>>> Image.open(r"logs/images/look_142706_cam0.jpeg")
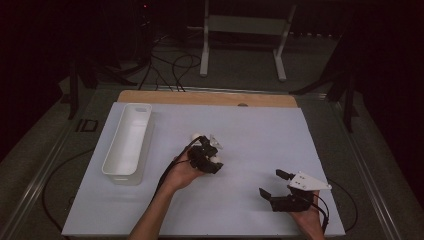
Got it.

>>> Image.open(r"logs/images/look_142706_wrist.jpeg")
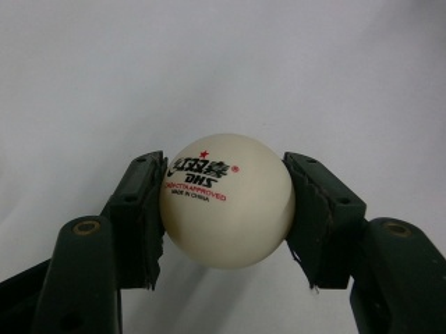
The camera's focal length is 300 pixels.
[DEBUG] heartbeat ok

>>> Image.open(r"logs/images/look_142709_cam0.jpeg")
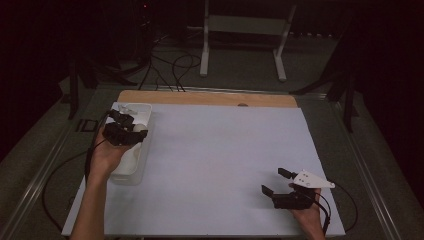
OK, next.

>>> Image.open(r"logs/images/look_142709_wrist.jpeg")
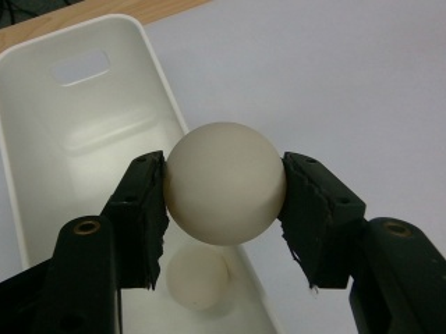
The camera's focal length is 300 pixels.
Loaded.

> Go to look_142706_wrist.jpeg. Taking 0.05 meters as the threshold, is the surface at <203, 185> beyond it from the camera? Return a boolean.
True
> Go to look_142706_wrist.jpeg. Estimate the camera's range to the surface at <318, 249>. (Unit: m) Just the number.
0.069
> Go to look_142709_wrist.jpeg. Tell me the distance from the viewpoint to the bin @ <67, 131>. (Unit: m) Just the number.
0.245
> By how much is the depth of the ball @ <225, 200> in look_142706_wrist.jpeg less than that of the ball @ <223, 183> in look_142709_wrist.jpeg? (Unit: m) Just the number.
0.021
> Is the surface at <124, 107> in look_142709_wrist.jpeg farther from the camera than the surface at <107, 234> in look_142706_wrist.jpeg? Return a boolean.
True
